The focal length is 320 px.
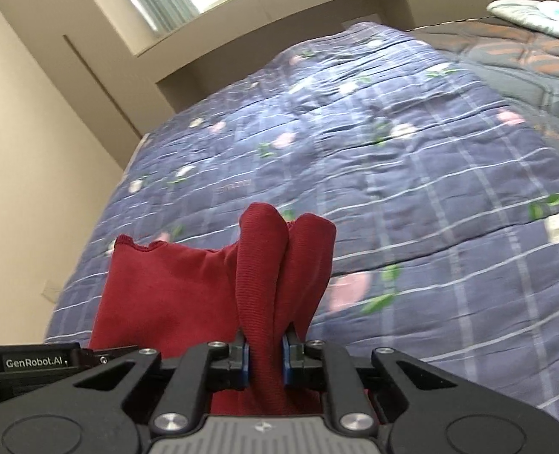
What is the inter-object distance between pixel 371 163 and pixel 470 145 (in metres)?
0.15

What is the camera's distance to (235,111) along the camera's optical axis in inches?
34.03

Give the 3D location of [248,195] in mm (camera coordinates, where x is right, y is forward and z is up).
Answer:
(-51, 524, 52)

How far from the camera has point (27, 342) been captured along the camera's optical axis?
3.191 ft

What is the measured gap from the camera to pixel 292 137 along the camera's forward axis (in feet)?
1.94

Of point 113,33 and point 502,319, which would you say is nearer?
point 502,319

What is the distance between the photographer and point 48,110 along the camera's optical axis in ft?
4.49

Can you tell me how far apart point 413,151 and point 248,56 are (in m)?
1.72

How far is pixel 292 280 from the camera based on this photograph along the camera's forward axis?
0.420ft

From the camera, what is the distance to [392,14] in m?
1.45

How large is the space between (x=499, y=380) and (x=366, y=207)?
0.24 m

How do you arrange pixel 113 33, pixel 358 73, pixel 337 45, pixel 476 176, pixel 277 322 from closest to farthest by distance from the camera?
1. pixel 277 322
2. pixel 476 176
3. pixel 358 73
4. pixel 337 45
5. pixel 113 33

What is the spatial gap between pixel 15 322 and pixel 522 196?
1.60m

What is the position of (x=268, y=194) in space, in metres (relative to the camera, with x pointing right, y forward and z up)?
(-0.017, 0.500, 0.051)

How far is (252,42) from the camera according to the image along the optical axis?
170.2cm

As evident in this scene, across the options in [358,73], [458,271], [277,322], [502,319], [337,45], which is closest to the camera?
[277,322]

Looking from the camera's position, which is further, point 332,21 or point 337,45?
point 332,21

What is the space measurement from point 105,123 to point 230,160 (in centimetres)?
145.9

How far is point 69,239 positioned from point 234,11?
140.1 centimetres

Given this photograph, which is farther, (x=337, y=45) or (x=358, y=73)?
(x=337, y=45)

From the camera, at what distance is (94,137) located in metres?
1.69

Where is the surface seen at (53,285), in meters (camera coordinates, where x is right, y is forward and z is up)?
(-1.065, 1.204, -0.257)

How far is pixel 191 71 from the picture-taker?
72.78 inches
